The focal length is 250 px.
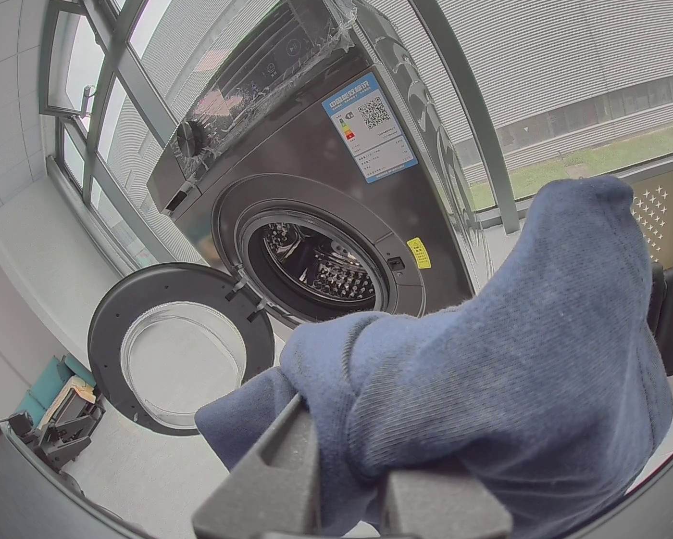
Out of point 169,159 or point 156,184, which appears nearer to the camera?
point 169,159

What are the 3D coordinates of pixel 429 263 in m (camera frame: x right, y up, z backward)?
(0.131, 0.006, -0.339)

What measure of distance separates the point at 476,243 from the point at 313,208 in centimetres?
30.7

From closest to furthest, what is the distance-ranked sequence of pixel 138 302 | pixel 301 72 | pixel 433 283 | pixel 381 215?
pixel 301 72
pixel 381 215
pixel 433 283
pixel 138 302

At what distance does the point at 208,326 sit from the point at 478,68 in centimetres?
116.0

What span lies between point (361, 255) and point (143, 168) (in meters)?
2.20

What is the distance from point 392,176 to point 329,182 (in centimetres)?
8.5

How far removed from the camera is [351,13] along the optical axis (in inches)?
6.70

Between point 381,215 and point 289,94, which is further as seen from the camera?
point 381,215

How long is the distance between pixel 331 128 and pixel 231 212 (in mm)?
273

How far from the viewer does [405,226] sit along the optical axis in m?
0.31

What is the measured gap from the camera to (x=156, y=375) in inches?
18.80

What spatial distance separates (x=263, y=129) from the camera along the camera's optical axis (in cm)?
28.5

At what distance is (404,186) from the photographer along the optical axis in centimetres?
27.4

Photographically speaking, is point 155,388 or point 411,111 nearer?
point 411,111

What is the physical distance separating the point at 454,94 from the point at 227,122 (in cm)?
78.7

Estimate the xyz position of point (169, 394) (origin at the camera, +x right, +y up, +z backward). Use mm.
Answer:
(-389, -301, -497)

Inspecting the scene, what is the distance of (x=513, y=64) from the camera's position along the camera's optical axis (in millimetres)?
576

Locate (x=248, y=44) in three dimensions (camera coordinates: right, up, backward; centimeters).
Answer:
(-10.6, 25.7, -21.1)

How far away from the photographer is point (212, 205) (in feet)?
1.45

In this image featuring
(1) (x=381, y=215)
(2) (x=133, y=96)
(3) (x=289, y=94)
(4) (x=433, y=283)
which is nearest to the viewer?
(3) (x=289, y=94)

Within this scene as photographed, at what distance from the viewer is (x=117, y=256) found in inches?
115.70

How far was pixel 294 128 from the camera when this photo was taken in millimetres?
271
